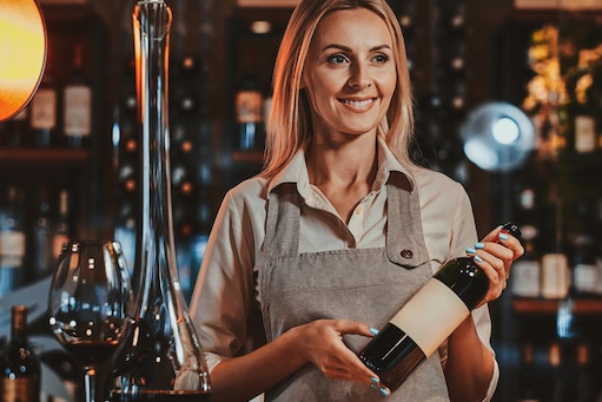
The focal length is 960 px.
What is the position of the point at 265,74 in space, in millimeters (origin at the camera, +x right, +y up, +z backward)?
(-125, 447, -3394)

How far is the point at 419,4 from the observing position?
3.54 m

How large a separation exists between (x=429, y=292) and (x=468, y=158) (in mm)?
2296

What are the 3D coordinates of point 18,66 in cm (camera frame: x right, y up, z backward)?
(-38, 18, -129)

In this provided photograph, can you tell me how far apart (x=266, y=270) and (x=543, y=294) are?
1.97 m

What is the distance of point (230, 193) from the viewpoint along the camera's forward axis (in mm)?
1584

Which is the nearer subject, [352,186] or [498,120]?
[352,186]

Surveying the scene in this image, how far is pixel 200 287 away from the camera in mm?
1564

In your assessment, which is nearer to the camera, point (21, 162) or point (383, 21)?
point (383, 21)

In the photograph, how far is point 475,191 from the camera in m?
3.39

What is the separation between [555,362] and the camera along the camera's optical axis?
10.9 feet

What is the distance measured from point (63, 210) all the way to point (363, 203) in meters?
2.02

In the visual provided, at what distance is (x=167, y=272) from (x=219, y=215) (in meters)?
0.59

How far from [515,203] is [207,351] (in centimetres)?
200

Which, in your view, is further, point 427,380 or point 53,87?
point 53,87

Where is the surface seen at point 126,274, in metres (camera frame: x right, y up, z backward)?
(-0.20, -0.08, -1.11)

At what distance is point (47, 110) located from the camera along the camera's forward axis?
323 cm

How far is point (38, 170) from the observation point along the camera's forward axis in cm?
335

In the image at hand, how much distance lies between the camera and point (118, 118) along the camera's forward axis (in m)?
3.27

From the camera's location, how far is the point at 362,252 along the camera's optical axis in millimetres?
1473

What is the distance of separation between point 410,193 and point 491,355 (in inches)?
11.3
